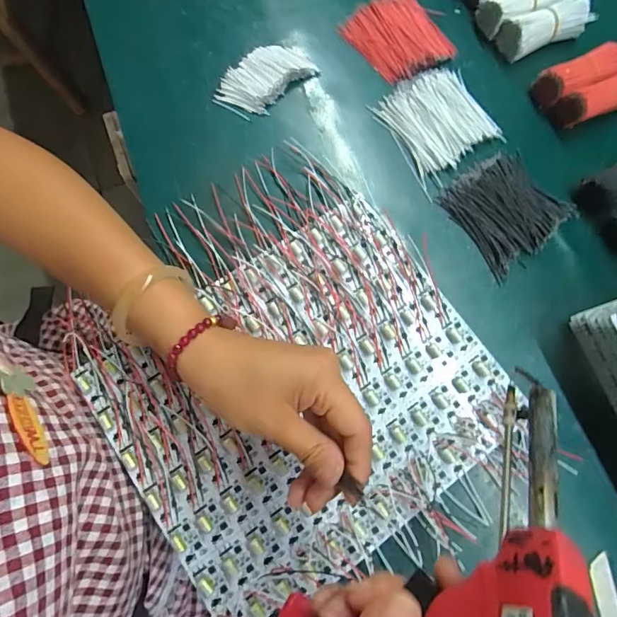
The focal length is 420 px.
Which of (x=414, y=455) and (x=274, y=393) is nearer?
(x=274, y=393)

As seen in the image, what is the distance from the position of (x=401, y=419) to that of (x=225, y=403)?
6.38 inches

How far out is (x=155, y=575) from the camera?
1.148ft

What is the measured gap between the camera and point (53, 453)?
22.8 cm

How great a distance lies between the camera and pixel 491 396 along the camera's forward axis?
1.152 feet

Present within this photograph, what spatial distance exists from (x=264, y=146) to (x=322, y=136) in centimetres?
5.8

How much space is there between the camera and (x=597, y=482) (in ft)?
1.12

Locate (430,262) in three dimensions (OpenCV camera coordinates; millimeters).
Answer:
(110, -42, 384)

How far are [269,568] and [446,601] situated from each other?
169 millimetres

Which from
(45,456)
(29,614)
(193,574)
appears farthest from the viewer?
(193,574)

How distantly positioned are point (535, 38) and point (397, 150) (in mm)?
179

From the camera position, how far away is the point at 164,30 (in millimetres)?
430

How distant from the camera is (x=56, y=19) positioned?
120.2 centimetres

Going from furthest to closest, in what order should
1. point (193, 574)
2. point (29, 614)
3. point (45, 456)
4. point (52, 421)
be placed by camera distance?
point (193, 574) → point (52, 421) → point (45, 456) → point (29, 614)

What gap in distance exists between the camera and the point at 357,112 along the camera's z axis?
422 mm

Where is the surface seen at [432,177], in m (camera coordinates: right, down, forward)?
(0.118, -0.124, 0.401)

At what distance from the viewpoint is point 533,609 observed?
0.16 m

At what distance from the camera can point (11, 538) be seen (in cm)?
19.0

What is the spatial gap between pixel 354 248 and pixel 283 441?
7.69 inches

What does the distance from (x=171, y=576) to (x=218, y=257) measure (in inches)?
11.17

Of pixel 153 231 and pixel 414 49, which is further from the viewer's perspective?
pixel 414 49

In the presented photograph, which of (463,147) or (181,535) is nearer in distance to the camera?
(181,535)

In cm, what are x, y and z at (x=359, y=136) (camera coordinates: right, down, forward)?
(5.0, -16.9, 41.7)
